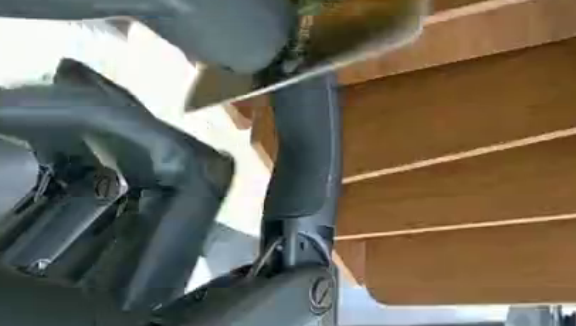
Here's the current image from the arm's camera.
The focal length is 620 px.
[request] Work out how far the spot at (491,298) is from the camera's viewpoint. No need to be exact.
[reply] 8 inches
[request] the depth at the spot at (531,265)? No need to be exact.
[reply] 8 inches
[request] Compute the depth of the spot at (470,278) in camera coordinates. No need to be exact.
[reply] 9 inches
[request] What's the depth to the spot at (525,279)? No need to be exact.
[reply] 8 inches
